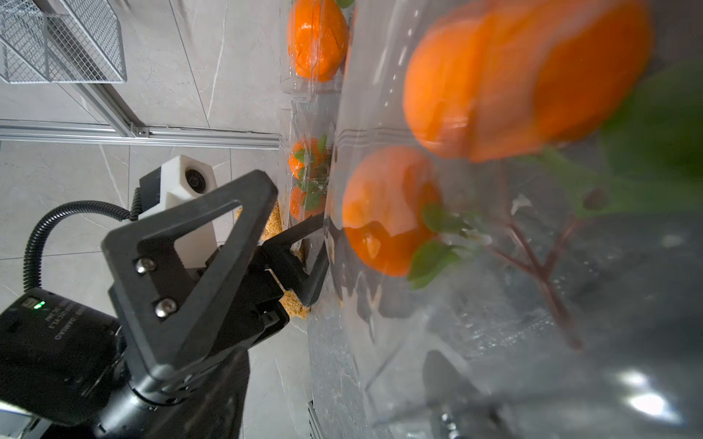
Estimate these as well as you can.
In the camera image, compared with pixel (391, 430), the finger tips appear higher.
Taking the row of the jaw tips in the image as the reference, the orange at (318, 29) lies above it.
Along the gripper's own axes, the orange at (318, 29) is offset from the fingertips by 2.0 cm left, 13.2 cm up and 20.3 cm forward.
